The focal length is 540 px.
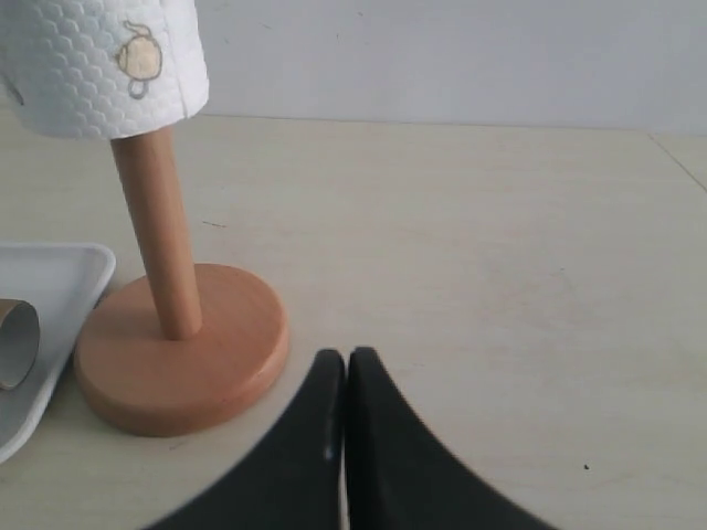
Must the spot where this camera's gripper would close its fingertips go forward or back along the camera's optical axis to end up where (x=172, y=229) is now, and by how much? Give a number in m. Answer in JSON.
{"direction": "forward", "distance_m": 0.172}

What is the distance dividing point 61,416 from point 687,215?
0.530 meters

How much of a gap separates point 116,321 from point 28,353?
5.4 cm

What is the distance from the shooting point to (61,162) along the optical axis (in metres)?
0.561

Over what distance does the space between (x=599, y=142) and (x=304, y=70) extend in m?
0.352

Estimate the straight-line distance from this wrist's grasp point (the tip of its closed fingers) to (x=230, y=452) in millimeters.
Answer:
204

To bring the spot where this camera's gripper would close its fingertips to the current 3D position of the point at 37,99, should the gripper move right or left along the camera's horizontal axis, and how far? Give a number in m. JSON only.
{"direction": "left", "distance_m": 0.110}

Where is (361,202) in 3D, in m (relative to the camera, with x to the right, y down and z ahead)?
(0.009, -0.038, 0.513)

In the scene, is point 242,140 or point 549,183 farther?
point 242,140

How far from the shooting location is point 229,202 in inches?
19.93

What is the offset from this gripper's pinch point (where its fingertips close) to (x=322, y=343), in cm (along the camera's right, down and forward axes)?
(-1.9, 3.6, 24.2)

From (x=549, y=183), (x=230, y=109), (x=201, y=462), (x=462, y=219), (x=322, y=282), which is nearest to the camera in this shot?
(x=201, y=462)

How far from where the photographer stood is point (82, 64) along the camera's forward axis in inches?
7.27

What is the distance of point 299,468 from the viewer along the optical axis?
72mm

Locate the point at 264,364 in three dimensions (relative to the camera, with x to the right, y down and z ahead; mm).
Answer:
(-52, 73, 325)

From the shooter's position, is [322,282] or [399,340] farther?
[322,282]

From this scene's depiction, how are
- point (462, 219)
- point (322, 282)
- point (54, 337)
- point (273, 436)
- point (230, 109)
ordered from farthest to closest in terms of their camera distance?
1. point (230, 109)
2. point (462, 219)
3. point (322, 282)
4. point (54, 337)
5. point (273, 436)

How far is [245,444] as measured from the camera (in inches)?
11.81

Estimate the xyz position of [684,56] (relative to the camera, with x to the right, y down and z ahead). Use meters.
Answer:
(0.365, -0.204, 0.603)

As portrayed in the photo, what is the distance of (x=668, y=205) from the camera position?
52.2cm

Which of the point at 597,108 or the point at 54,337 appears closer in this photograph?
the point at 54,337

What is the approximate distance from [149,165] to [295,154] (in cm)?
33.3

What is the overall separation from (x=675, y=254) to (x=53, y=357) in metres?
0.474

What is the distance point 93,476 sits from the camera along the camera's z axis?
282 millimetres

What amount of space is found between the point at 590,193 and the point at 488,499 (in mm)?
526

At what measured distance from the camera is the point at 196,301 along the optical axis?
1.095ft

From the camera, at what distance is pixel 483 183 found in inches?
21.61
